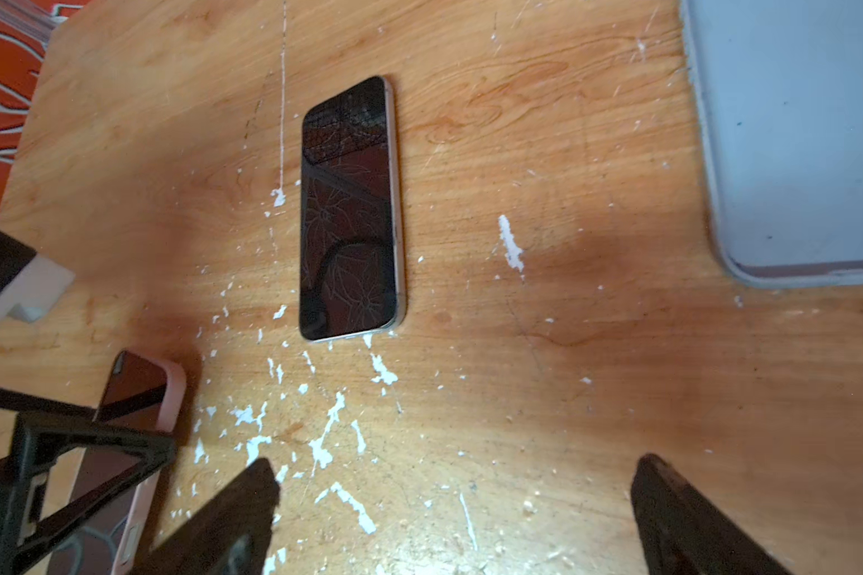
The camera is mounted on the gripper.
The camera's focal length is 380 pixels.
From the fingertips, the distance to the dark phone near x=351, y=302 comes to 13 centimeters.
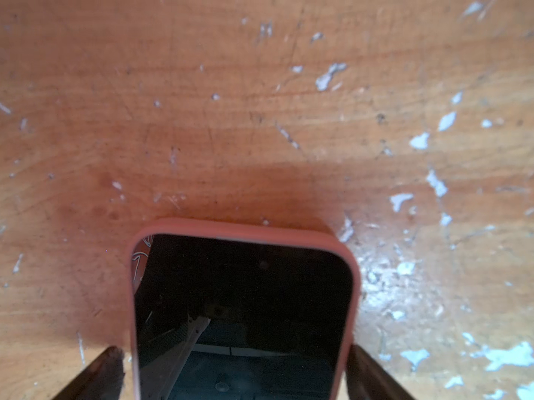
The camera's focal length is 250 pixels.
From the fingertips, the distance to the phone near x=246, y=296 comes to 3 centimeters.
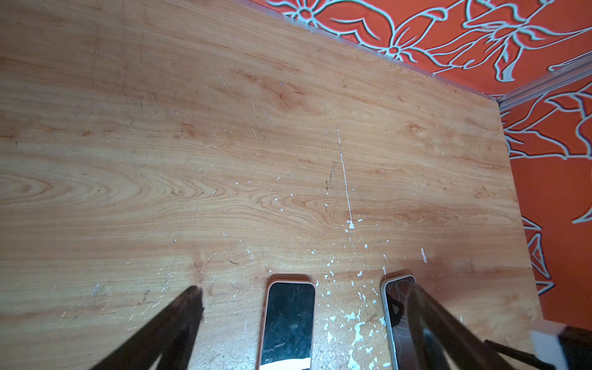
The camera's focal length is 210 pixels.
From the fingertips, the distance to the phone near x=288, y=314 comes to 24 centimeters.
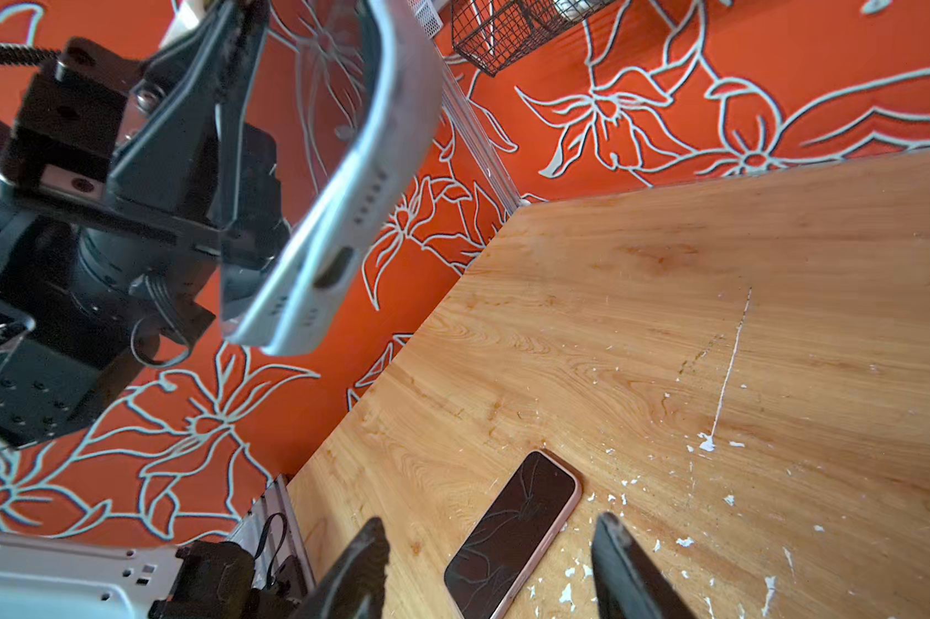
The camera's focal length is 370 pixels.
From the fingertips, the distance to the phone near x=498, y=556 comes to 29 centimeters.
